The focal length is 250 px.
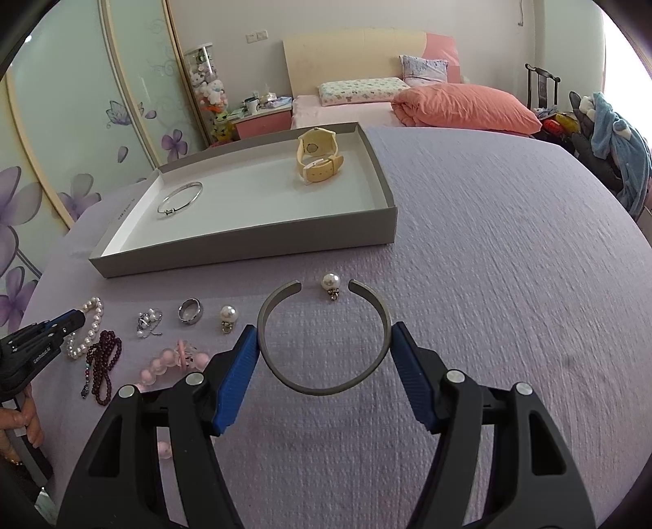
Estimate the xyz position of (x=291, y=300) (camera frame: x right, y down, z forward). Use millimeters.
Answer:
(-23, 25, 171)

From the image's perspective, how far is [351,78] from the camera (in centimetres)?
163.2

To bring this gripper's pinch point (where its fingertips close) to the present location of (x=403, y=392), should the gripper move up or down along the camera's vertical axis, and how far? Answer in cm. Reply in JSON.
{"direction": "down", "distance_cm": 3.4}

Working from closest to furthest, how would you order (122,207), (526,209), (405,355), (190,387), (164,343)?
(190,387) < (405,355) < (164,343) < (526,209) < (122,207)

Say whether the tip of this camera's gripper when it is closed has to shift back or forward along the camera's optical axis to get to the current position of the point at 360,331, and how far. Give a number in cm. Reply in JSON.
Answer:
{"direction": "forward", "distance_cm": 2.0}

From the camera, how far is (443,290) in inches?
6.26

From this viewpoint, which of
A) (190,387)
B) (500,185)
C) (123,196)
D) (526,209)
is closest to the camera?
(190,387)

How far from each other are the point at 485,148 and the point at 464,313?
30.0 centimetres

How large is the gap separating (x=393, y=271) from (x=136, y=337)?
0.218 m

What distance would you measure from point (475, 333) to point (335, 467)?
115 mm

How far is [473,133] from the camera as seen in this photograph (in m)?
0.339

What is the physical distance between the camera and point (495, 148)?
11.73 inches

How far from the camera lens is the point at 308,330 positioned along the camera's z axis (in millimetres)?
155

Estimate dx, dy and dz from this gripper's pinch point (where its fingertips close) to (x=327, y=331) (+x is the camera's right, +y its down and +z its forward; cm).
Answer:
(0.0, 0.5, 2.3)

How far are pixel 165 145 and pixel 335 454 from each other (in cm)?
193.4

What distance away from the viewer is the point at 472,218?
20.1 cm

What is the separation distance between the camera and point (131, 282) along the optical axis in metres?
0.207

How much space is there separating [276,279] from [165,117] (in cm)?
192.1

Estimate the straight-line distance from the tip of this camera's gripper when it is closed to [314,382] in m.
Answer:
0.032

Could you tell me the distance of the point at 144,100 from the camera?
1.050 m

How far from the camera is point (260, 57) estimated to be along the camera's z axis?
58.57 inches

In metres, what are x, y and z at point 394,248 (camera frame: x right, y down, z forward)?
(0.054, -0.013, 0.190)

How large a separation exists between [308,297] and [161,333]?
0.402ft

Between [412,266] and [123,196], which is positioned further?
[123,196]

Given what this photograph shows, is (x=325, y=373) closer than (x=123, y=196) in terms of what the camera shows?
Yes

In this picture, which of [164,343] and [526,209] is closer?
[164,343]

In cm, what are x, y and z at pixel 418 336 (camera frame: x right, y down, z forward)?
(5.7, 4.4, 14.1)
